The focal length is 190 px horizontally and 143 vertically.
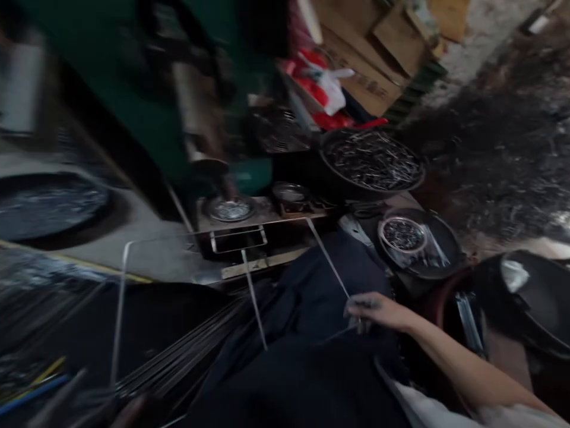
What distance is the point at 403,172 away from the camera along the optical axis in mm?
605

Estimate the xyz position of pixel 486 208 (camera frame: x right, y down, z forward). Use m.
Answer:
(1.237, -0.045, 0.840)

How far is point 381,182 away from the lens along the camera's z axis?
614 mm

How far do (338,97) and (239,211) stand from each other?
679mm

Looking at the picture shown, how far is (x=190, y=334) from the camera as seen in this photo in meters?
0.42

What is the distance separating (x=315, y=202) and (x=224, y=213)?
39.1 cm

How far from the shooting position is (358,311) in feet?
1.05

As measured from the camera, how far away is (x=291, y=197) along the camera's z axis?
0.92 metres

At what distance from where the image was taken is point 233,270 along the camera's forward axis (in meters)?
0.86

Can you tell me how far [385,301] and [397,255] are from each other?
1.230 feet

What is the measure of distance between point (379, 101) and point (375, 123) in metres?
0.24

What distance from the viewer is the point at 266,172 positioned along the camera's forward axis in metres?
0.87

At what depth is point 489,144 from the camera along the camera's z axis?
920 millimetres

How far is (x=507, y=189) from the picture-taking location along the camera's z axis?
29.95 inches

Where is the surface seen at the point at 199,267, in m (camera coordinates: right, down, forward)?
(-0.352, 0.311, 0.986)

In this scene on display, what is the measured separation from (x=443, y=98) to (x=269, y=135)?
1.74 metres

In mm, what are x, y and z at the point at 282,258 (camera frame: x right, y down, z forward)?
(-4, 253, 847)
